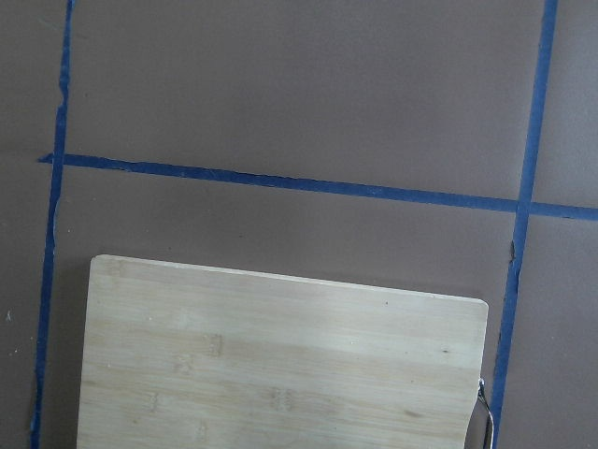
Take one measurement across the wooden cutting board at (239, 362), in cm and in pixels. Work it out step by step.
Physical span ≈ 33.1 cm
Opposite edges: (84, 351), (477, 381)
Span in the image = √((477 - 84)² + (381 - 351)²) = 394 px
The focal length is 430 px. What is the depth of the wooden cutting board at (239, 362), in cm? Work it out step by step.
Depth = focal length · physical span / span in the image = 430 · 33.1 / 394 = 36.1 cm
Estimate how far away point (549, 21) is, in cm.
35.1
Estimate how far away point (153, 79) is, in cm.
37.5
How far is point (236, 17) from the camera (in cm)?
36.9
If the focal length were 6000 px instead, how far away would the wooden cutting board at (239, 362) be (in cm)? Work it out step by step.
Depth = focal length · physical span / span in the image = 6000 · 33.1 / 394 = 504.1 cm
